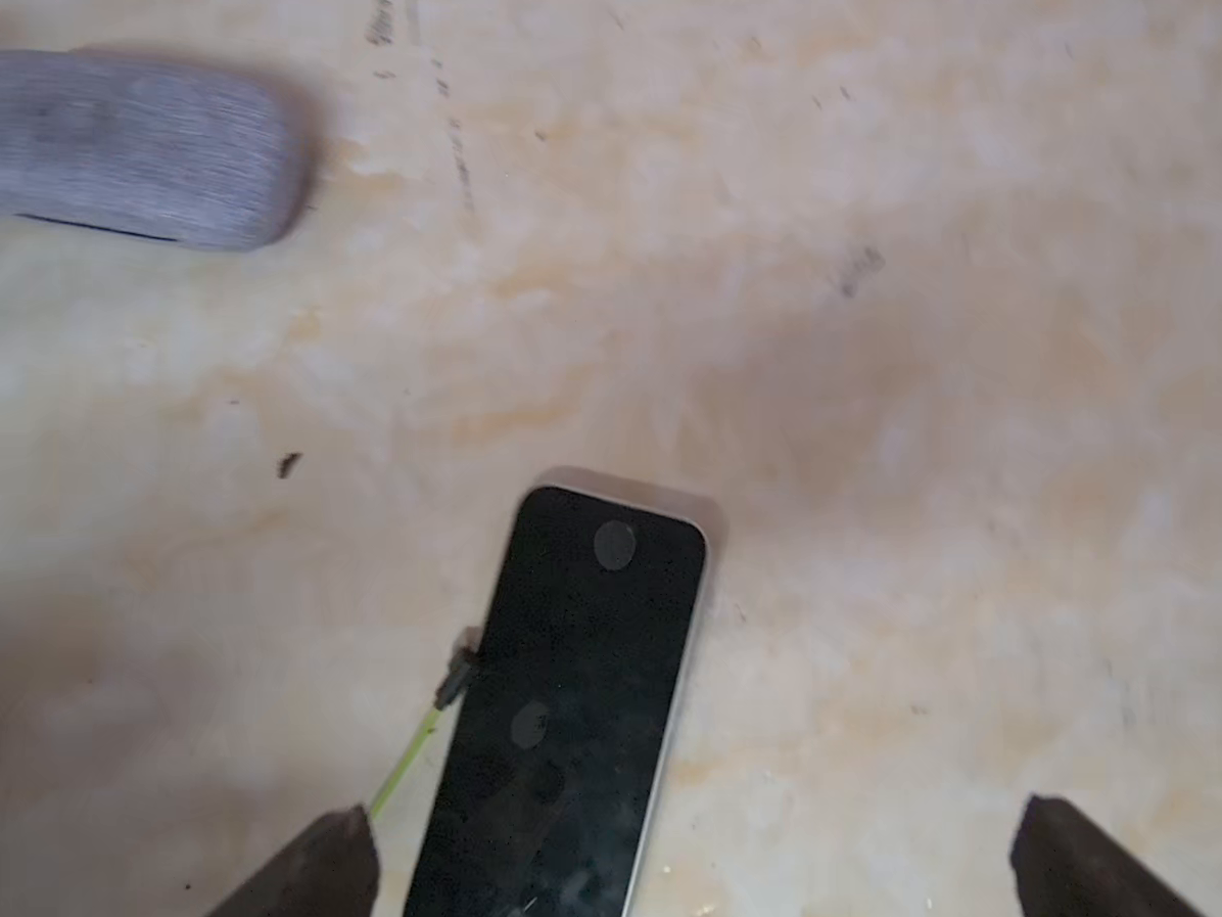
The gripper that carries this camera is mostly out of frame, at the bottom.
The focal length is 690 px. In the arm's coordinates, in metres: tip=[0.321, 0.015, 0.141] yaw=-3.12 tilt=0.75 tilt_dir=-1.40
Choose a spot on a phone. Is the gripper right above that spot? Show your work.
Phone: pixel (520, 888)
Where the gripper would land: (750, 764)
Gap right in the image ≈ -0.074 m
Gap up in the image ≈ -0.035 m
Image right, in the arm's axes = (cos(yaw), sin(yaw)) = (cos(-3.12), sin(-3.12)) = (-1.000, -0.022)
Image up, in the arm's axes = (-sin(yaw), cos(yaw)) = (0.022, -1.000)
Move = gap right * image right + gap up * image up = -0.074 * (-1.000, -0.022) + (-0.035) * (0.022, -1.000) = (0.073, 0.037) m
Target = tip + move = (0.321, 0.015) + (0.073, 0.037) = (0.394, 0.052) m
Distance to move = sqrt(0.073^2 + 0.037^2) = 0.082 m
Lined up (within 0.02 m)? 0.082 >= 0.02, so no
